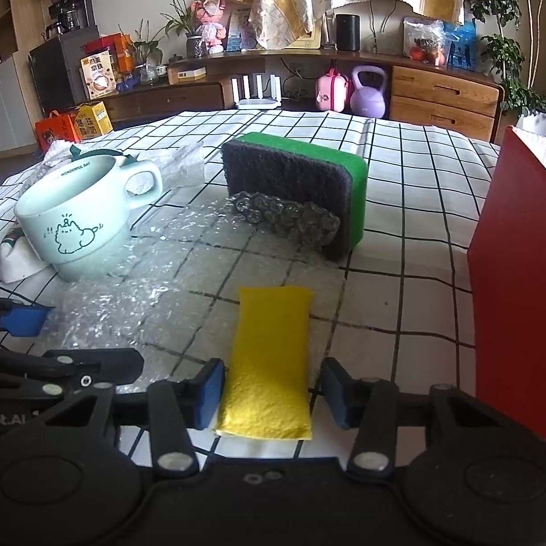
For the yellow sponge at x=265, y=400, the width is 4 centimeters.
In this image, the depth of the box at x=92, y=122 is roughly 173 centimeters.
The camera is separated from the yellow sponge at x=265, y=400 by 15 centimeters.
